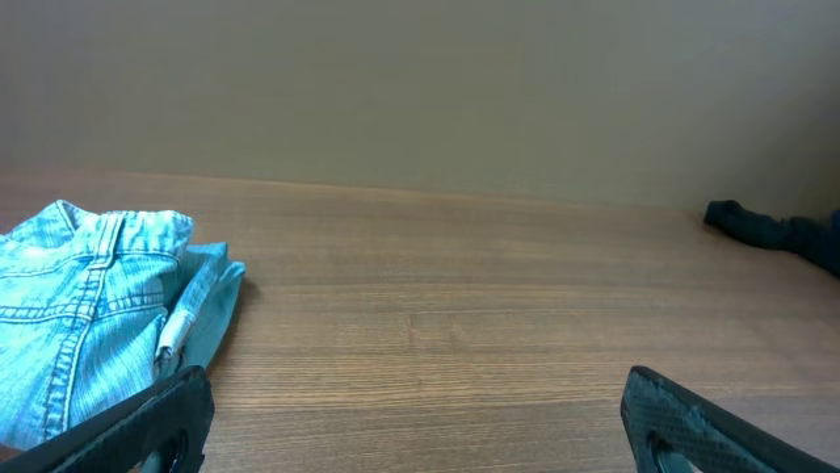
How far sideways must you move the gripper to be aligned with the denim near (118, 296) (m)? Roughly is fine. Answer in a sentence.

For the fingers to line up with the denim near (118, 296), the hand should shift 0.18m left.

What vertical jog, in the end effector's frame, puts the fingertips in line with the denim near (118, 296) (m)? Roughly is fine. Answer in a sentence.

The TCP, moving up or down in the tool frame to center on the denim near (118, 296), needs to go 0.07m down.

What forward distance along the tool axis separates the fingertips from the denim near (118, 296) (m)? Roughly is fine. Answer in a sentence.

Along the gripper's pointing direction, the denim near (118, 296) lies ahead of the fingertips by 0.14m.

